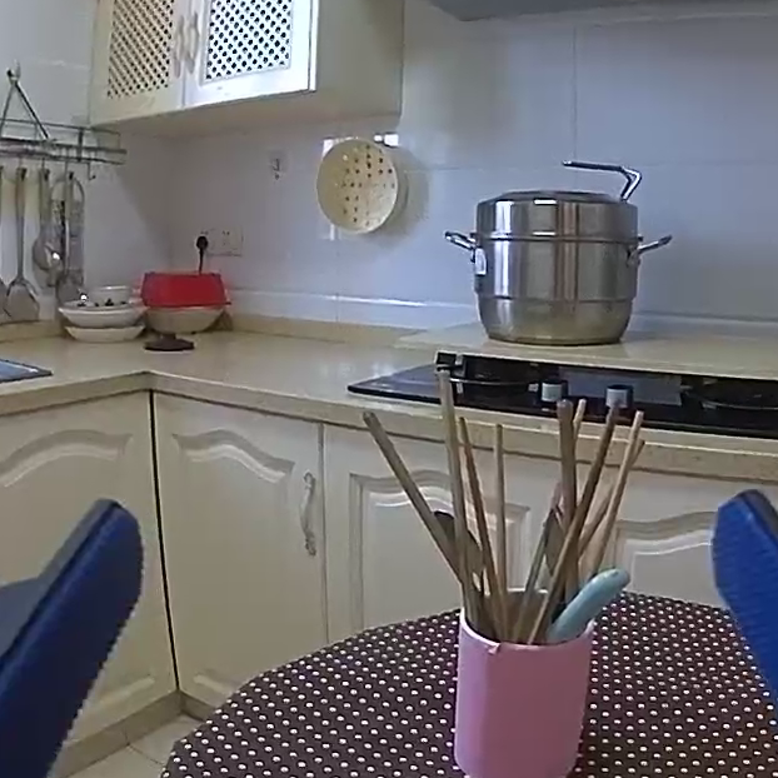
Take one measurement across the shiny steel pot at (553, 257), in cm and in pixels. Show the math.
Physical size ≈ 28.6 cm
Opposite edges: (477, 302), (638, 231)
Size in the image = √((638 - 477)² + (302 - 231)²) = 176 px
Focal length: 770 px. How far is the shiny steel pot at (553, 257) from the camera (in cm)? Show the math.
Distance = focal length × physical size / size in the image = 770 × 28.6 / 176 = 125.1 cm
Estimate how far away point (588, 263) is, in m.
1.185
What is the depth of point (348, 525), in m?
1.148
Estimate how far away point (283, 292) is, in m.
1.905
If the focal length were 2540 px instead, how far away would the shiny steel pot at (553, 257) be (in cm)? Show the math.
Distance = focal length × physical size / size in the image = 2540 × 28.6 / 176 = 412.8 cm
